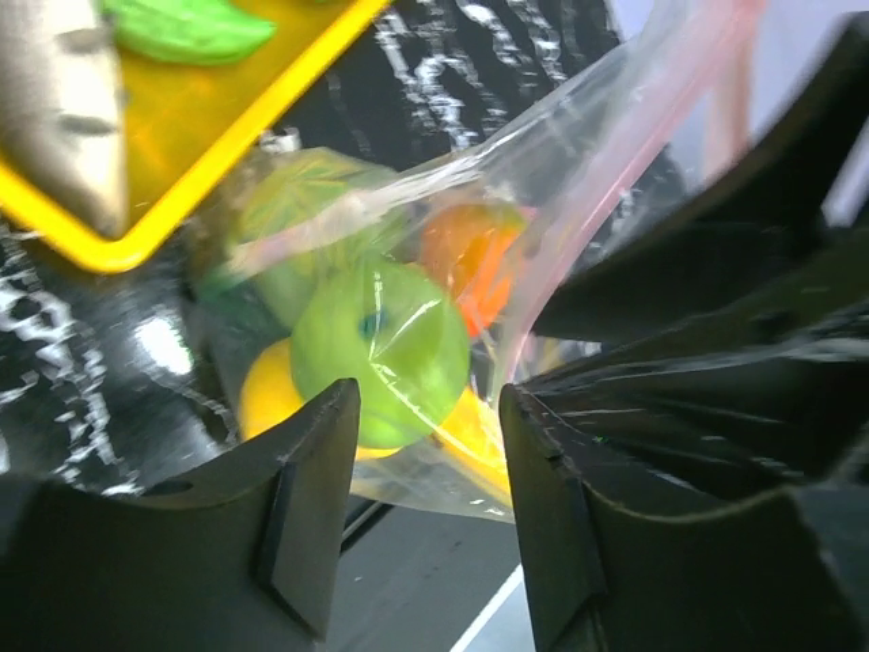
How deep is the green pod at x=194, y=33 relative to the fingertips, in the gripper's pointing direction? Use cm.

20.9

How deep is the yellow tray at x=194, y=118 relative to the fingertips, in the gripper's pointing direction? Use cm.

21.2

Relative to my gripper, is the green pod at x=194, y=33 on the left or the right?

left

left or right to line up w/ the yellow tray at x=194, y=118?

left

